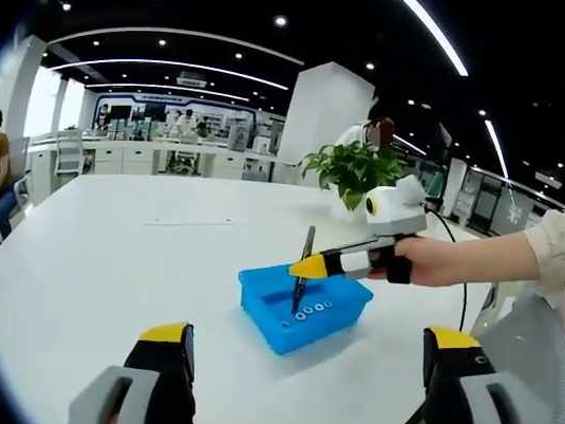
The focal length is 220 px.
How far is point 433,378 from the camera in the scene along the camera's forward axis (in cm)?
5.5

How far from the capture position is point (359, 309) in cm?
28.8

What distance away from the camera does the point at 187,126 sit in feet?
14.989

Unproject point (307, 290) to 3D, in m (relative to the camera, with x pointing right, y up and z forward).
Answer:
(0.042, -0.135, 0.364)

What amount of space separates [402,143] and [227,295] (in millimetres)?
5260

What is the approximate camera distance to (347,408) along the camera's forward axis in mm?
159

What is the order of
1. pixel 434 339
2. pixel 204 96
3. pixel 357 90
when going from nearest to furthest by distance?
pixel 434 339, pixel 357 90, pixel 204 96

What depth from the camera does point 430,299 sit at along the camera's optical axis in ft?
1.239

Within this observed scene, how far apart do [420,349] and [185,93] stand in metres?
6.279

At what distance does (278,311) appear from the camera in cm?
30.3

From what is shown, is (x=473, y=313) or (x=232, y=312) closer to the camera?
(x=232, y=312)

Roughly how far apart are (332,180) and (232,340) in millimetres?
648

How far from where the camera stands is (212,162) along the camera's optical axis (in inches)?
105.31

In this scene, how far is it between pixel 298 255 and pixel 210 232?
218 millimetres

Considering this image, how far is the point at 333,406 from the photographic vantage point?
0.162 m

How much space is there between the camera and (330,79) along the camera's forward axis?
2.655 meters

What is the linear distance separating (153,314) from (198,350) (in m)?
0.084

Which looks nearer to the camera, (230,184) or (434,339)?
(434,339)

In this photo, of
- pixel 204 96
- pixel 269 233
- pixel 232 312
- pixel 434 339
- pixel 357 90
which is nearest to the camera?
pixel 434 339

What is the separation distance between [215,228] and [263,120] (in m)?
5.513

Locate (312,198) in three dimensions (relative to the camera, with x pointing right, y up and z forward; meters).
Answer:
(0.148, 0.069, 1.106)

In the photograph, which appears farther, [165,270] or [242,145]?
[242,145]

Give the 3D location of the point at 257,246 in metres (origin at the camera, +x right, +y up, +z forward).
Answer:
(-0.058, -0.079, 0.500)
